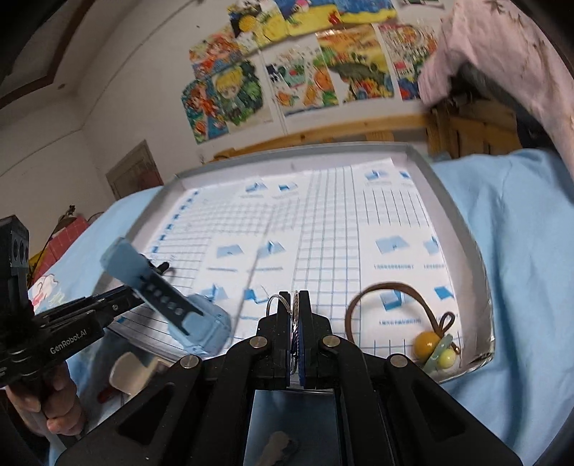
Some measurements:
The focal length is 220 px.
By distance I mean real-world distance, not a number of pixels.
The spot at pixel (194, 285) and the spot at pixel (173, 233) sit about 9.8 cm from each other.
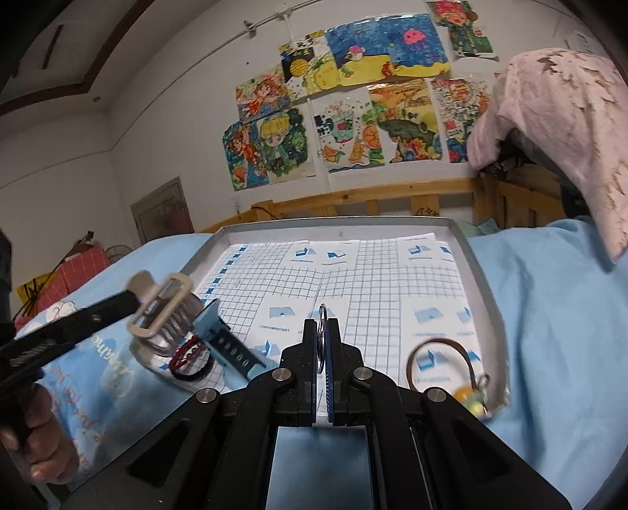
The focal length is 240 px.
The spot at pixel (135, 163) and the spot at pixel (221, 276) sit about 206.8 cm from each other.
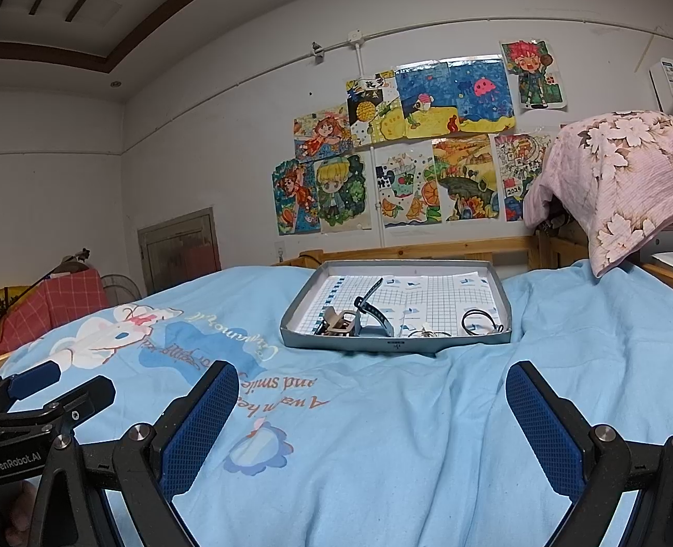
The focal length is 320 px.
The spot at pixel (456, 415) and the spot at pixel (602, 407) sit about 13.4 cm from each other.
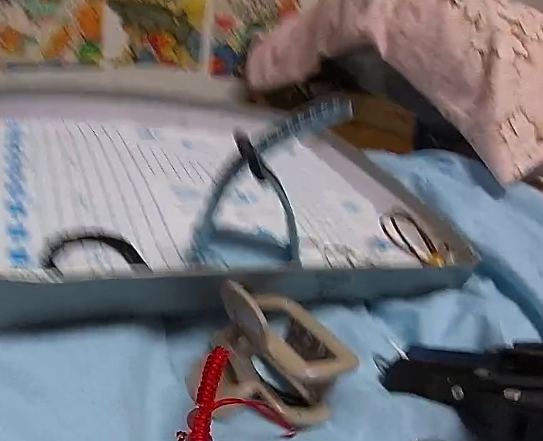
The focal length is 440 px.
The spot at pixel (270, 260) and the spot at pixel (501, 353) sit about 12.4 cm from each other.
